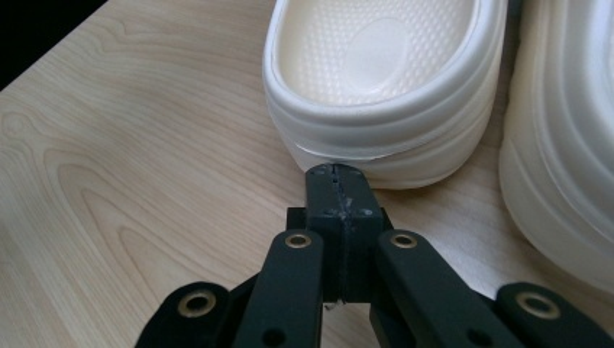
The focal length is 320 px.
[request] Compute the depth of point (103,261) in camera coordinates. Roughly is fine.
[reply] 16 cm
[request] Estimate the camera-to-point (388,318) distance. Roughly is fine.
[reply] 7 cm
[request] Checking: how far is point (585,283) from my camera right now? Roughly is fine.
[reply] 10 cm
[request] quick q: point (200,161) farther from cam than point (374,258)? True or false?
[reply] True
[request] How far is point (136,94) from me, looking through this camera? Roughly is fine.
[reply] 23 cm
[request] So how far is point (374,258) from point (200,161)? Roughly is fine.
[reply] 13 cm
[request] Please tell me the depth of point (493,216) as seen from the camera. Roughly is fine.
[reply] 12 cm
